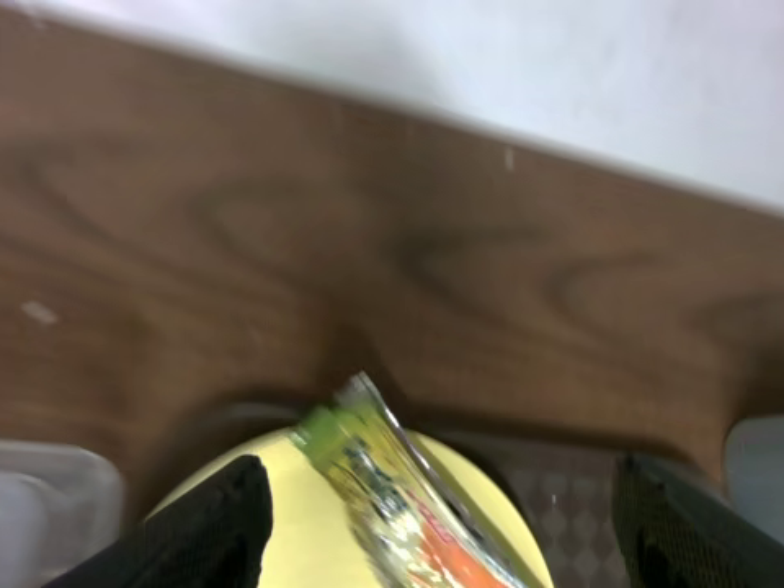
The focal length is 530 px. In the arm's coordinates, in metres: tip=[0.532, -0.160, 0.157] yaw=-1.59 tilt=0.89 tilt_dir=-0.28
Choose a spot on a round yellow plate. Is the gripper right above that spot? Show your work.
Round yellow plate: at (314, 556)
Going straight down, the gripper lands at: (330, 501)
Gap right in the image ~ -0.004 m
Gap up in the image ~ -0.021 m
Image right, in the arm's axes = (cos(yaw), sin(yaw)) = (cos(-1.59), sin(-1.59)) = (-0.019, -1.000)
Image up, in the arm's axes = (-sin(yaw), cos(yaw)) = (1.000, -0.019)
Move = gap right * image right + gap up * image up = -0.004 * (-0.019, -1.000) + (-0.021) * (1.000, -0.019) = (-0.021, 0.004) m
Target = tip + move = (0.532, -0.160) + (-0.021, 0.004) = (0.511, -0.156) m
Length of the move = sqrt((-0.021)**2 + 0.004**2) = 0.021 m
Lined up (within 0.02 m)? 0.021 >= 0.02, so no
